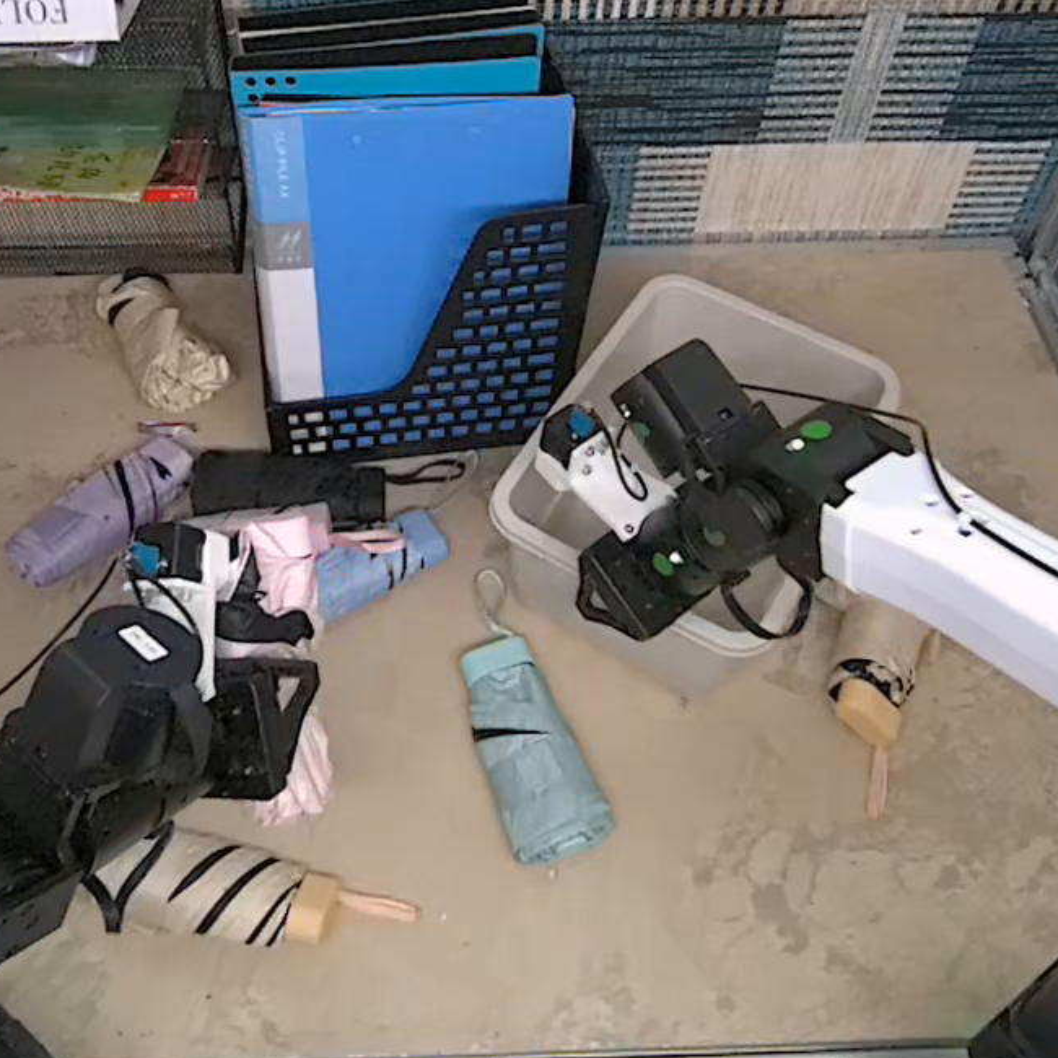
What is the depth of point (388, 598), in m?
0.982
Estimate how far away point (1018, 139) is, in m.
1.176
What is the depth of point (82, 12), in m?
0.809
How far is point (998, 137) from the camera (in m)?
1.176
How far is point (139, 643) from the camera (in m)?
0.553
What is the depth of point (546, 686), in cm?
93.3
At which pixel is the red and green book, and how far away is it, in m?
(118, 171), 1.025 m
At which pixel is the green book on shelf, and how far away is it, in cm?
(119, 109), 102.4 cm
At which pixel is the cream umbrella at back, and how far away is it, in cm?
(176, 367), 107.1 cm
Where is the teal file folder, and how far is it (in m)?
(521, 70), 0.956 m
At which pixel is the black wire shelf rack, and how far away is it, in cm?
(2, 104), 98.9 cm
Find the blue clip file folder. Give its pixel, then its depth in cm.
(371, 215), 91.9 cm
